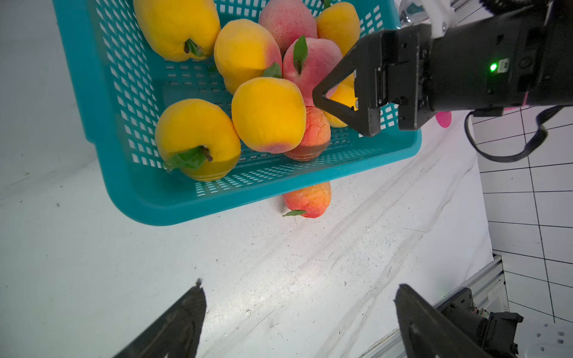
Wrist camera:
fingertips to the turquoise basket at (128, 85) (millimeters) = 196
